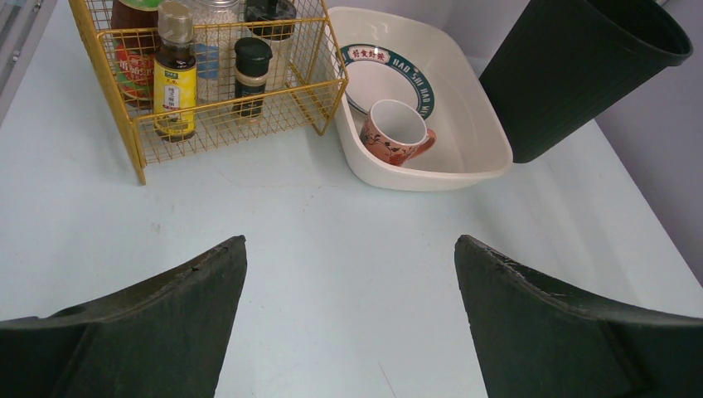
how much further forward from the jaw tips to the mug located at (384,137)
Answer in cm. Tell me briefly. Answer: 26.2 cm ahead.
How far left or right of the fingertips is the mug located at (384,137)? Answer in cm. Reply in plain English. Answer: 4.0 cm to the right to line up with the mug located at (384,137).
